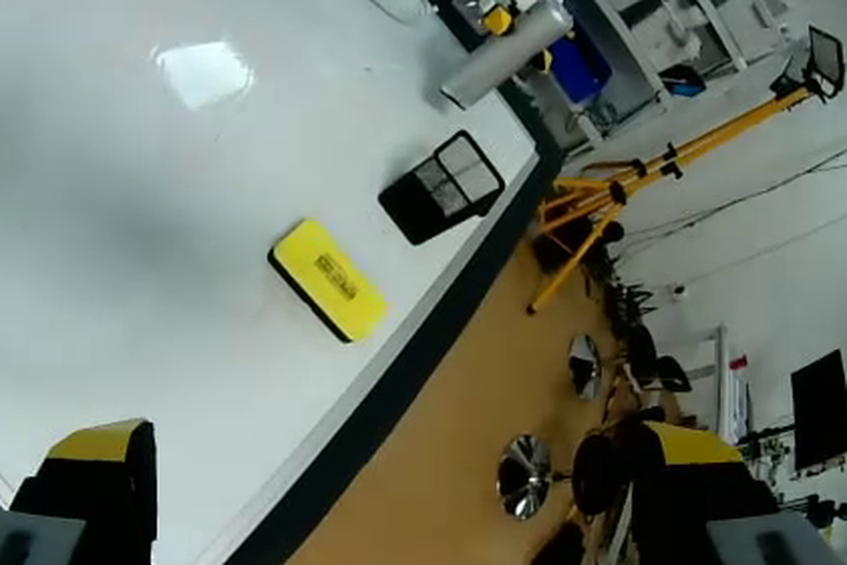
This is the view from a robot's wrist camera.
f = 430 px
| the yellow eraser seen at (306, 256) length estimate | 4.3 in |
